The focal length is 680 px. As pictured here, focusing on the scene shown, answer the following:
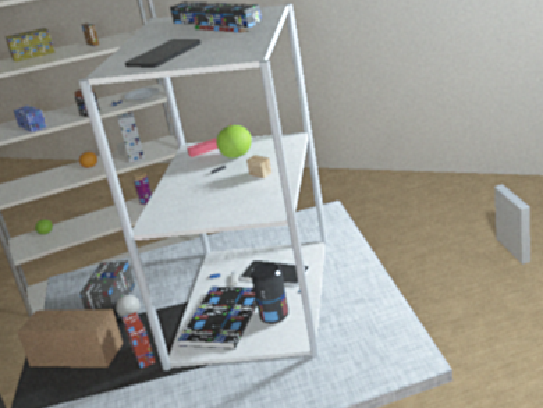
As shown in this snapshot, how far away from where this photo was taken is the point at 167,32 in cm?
141.4

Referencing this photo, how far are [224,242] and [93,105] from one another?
0.749 m

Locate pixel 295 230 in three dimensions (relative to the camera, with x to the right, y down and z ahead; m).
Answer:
(0.046, 0.049, 1.292)

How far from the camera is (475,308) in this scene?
2744 mm

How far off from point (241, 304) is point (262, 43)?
627 mm

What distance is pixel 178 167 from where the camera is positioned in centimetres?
158.0

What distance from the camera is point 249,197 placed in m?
1.399

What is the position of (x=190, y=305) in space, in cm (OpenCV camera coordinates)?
(-18.3, 23.1, 165.5)

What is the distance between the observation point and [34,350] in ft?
5.124

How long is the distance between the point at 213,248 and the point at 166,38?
0.671 meters

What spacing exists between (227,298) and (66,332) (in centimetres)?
33.9

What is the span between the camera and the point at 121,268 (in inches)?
67.85

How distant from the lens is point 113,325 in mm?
1559

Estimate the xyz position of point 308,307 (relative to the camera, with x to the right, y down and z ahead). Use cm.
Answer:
(7.4, 20.1, 137.5)

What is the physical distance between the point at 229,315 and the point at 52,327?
36.0cm

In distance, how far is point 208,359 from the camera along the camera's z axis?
4.852 ft

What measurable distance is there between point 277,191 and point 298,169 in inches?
3.86

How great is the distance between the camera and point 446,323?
2701mm
